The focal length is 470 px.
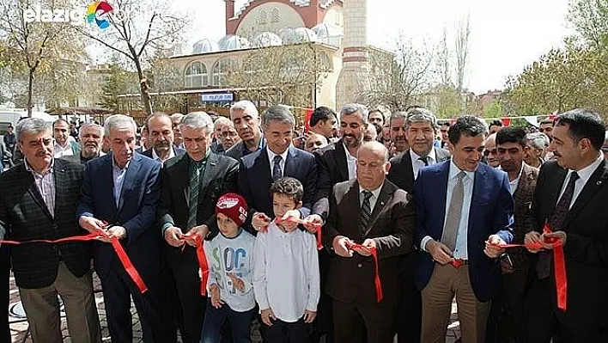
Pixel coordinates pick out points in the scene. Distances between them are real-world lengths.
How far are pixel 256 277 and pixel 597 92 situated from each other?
2057 centimetres

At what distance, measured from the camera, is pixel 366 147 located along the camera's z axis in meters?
3.59

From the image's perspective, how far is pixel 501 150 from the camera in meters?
4.33

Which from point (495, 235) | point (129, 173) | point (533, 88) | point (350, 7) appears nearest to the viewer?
point (495, 235)

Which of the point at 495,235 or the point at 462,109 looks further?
the point at 462,109

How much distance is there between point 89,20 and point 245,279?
59.2 feet

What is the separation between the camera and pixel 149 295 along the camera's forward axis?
4.19 m

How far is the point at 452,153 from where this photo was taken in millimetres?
3816

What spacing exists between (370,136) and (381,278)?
1.76 meters

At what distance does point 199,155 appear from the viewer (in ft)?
13.4

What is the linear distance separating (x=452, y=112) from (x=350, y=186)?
3719 centimetres

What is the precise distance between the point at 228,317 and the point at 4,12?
727 inches

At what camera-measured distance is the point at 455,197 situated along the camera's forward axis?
12.1 ft

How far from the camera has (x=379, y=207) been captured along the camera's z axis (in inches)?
145

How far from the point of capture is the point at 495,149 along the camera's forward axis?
5.01 metres

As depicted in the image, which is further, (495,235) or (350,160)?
(350,160)

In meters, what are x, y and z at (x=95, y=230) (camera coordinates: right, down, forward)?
(-1.66, 0.47, 3.76)

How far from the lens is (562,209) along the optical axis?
10.9 ft

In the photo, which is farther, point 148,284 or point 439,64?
point 439,64

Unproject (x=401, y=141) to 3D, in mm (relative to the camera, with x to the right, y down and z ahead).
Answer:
(1098, -339, 5320)

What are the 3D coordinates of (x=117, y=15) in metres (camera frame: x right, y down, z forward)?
(-7.38, -6.14, 18.66)

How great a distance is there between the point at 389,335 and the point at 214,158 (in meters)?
2.10

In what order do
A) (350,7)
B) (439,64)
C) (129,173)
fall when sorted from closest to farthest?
(129,173), (439,64), (350,7)
